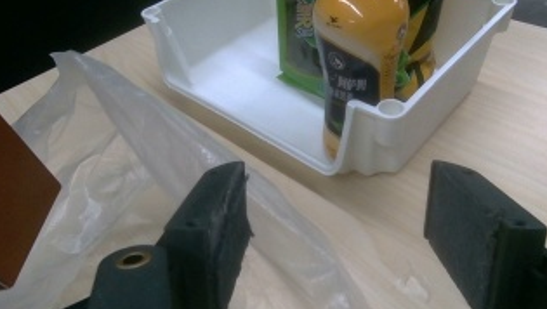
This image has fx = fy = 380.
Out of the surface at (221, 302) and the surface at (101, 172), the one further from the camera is the surface at (101, 172).
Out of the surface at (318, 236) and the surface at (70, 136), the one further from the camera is the surface at (70, 136).
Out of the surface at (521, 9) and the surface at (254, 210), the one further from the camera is the surface at (521, 9).
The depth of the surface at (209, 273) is 2.8 in.
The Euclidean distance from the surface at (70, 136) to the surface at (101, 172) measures 2.9 in.
